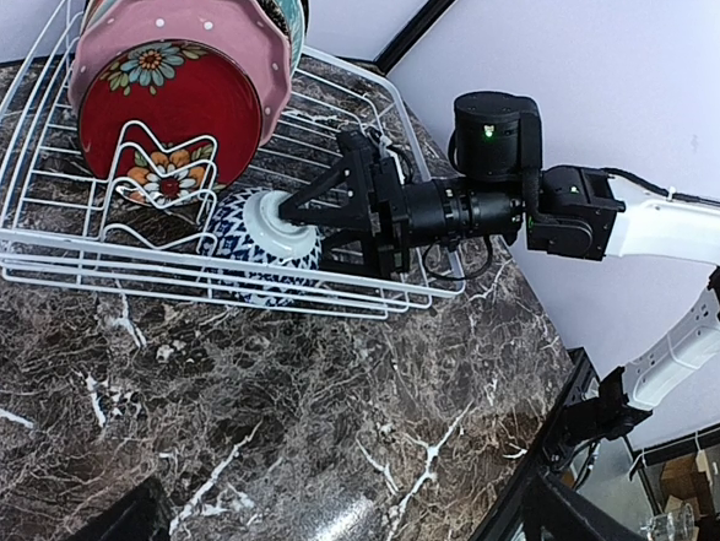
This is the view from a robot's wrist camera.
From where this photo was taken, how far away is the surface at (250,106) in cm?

32.2

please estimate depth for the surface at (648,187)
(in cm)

32.2

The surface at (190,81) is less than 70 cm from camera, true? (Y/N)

Y

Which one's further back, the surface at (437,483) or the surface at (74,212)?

surface at (437,483)

